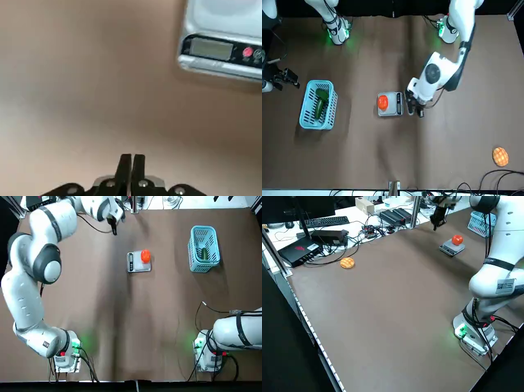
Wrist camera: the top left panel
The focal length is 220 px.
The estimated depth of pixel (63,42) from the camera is 0.350 meters.
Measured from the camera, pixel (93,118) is 0.355 meters away.
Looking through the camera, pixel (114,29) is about 0.338 meters away.
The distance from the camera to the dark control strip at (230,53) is 0.300 meters.
